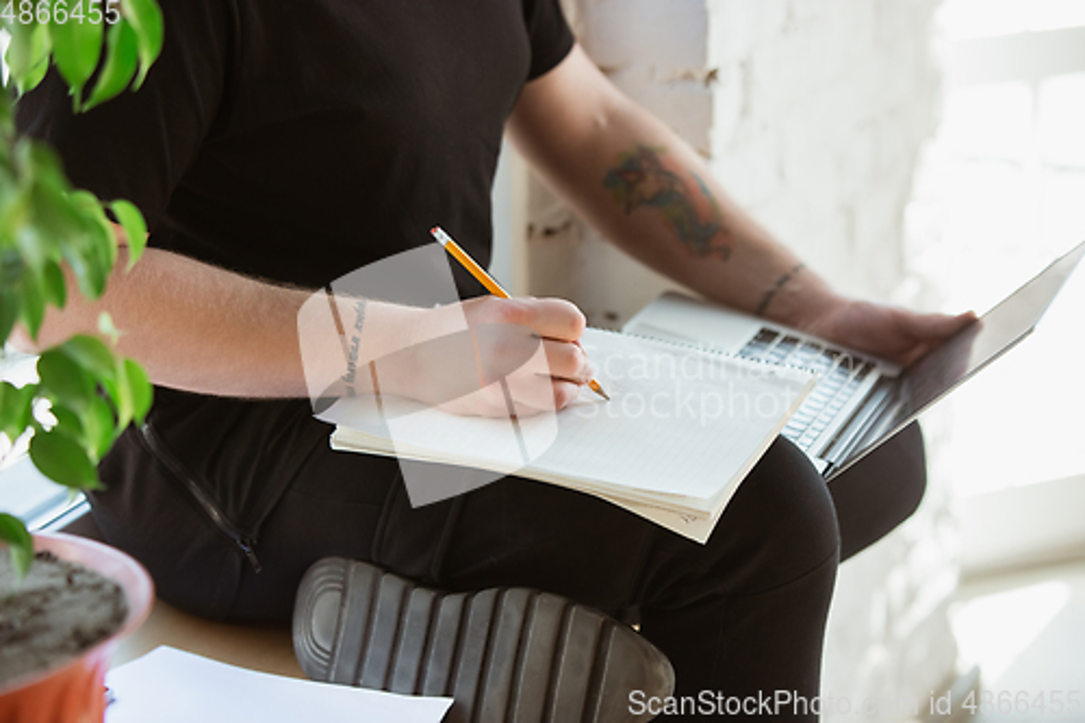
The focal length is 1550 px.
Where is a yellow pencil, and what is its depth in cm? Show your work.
Pixel: (487, 281)
Opposite edges: (430, 229), (608, 400)
Apparent size = √((608 − 430)² + (400 − 229)²) = 247 px
Real size ≈ 15.4 cm
Depth = focal length × real size ÷ apparent size = 1550 × 15.4 ÷ 247 = 96.6 cm
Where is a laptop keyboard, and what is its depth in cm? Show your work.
Pixel: (827, 387)
Opposite edges: (769, 328), (838, 411)
Apparent size = √((838 − 769)² + (411 − 328)²) = 108 px
Real size ≈ 8.1 cm
Depth = focal length × real size ÷ apparent size = 1550 × 8.1 ÷ 108 = 116.2 cm
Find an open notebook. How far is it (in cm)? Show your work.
Pixel: (617, 439)
Opposite edges: (335, 439), (786, 422)
Apparent size = √((786 − 335)² + (439 − 422)²) = 451 px
Real size ≈ 27.4 cm
Depth = focal length × real size ÷ apparent size = 1550 × 27.4 ÷ 451 = 94.2 cm
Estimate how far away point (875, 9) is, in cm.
158.3
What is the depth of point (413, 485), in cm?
97.2
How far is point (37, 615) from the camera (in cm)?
72.0
